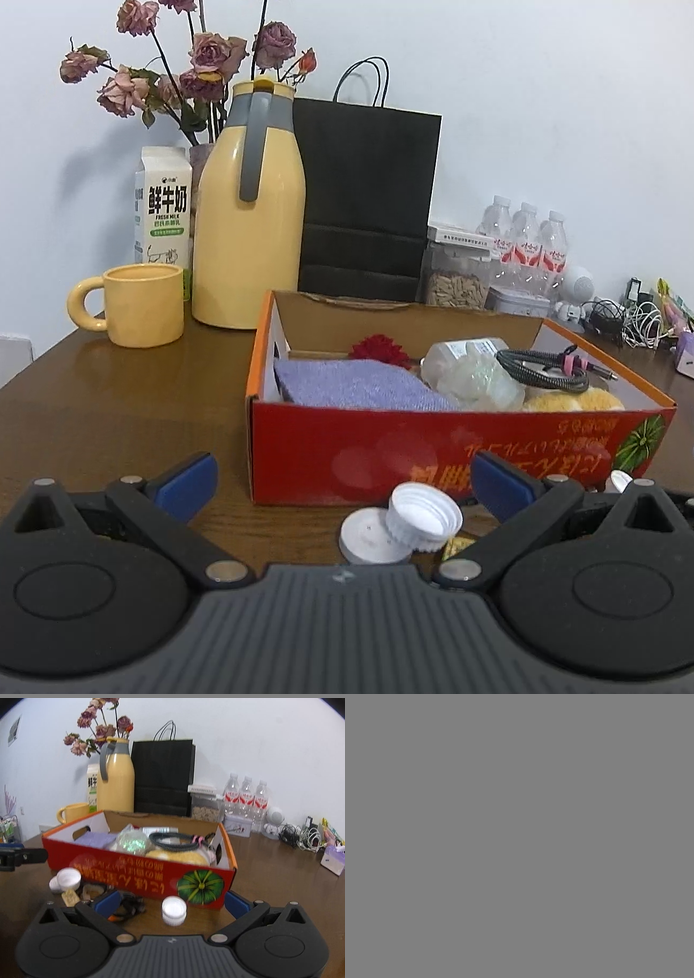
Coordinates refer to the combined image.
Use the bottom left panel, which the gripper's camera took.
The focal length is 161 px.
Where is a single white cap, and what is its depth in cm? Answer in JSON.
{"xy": [173, 910], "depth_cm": 18.1}
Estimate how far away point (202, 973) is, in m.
0.04
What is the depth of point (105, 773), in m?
0.42
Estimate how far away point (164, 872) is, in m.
0.20
